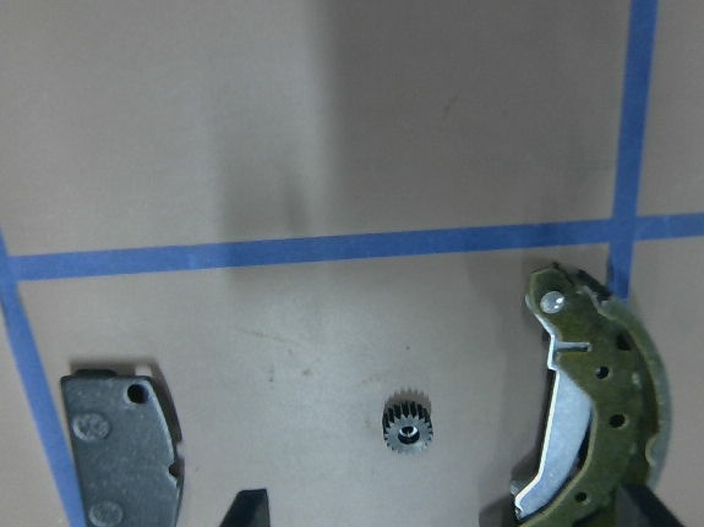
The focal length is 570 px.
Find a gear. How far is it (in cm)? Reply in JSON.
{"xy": [407, 418], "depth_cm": 24.2}
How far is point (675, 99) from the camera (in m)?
0.212
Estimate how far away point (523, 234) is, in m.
0.226
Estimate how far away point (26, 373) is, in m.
0.230
